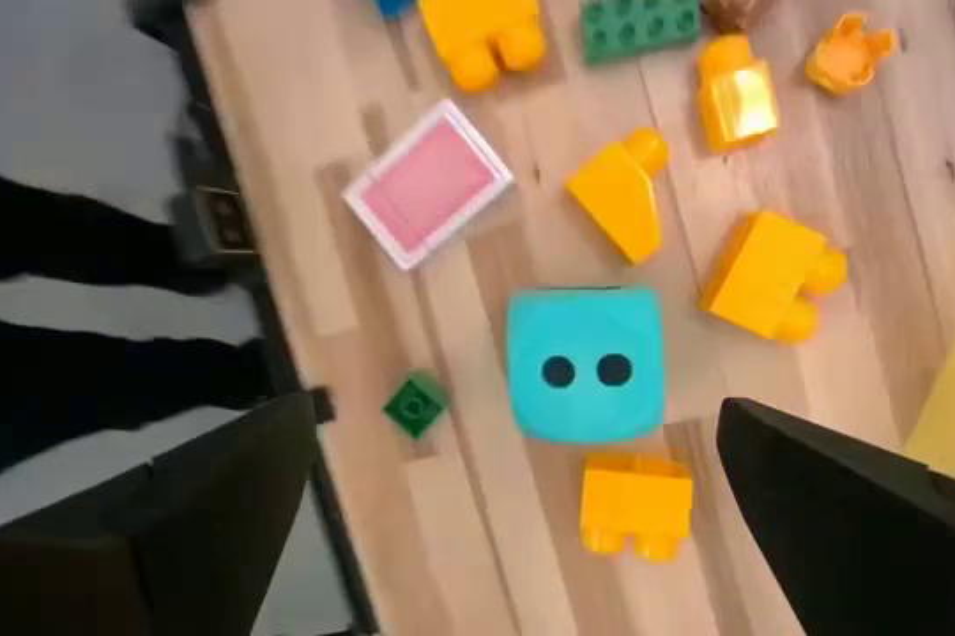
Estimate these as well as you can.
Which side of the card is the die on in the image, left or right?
right

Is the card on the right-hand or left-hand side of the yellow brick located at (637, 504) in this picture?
left

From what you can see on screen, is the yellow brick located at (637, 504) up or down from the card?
down

